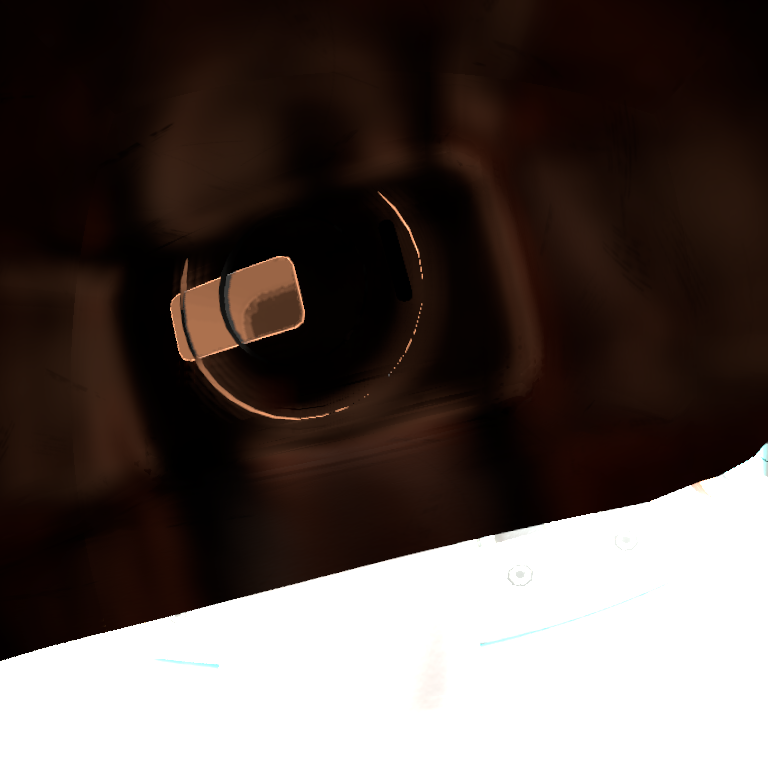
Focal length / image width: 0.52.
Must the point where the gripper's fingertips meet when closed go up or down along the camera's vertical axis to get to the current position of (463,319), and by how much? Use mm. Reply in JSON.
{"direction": "up", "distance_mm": 26}

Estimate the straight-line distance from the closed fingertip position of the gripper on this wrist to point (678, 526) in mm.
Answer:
704

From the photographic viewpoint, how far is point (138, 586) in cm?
1.9

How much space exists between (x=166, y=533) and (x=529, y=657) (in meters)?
0.05

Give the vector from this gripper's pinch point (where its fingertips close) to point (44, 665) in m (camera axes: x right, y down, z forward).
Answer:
(-0.289, 0.220, 0.027)

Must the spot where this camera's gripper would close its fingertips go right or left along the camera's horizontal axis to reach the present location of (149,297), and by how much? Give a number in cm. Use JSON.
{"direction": "left", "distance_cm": 4.7}

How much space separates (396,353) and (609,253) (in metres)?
0.04

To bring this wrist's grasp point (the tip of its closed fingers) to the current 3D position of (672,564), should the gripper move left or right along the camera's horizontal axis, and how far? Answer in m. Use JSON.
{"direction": "right", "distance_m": 0.045}

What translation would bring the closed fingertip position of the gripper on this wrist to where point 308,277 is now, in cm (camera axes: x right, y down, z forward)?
(-1.6, -3.3, -9.8)

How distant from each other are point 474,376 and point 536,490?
0.04 meters

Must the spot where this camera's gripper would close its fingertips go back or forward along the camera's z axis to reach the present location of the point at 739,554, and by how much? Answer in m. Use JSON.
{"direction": "forward", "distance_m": 0.368}

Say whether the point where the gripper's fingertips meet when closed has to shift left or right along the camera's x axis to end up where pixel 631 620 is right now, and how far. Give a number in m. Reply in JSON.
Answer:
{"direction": "right", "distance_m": 0.034}

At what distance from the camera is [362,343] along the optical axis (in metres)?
0.06

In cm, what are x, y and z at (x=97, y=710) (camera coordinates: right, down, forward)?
(-26.6, 30.3, 21.1)

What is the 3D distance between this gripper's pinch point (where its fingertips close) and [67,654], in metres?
0.37

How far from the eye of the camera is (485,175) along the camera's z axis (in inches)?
2.01

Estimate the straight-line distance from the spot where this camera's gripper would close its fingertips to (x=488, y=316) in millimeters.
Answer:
104

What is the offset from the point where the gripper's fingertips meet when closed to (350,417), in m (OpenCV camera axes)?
(-0.009, -0.011, -0.098)

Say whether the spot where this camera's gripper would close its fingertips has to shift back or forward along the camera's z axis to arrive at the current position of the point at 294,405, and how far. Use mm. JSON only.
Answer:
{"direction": "back", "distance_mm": 96}

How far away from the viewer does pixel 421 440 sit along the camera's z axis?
0.158 feet
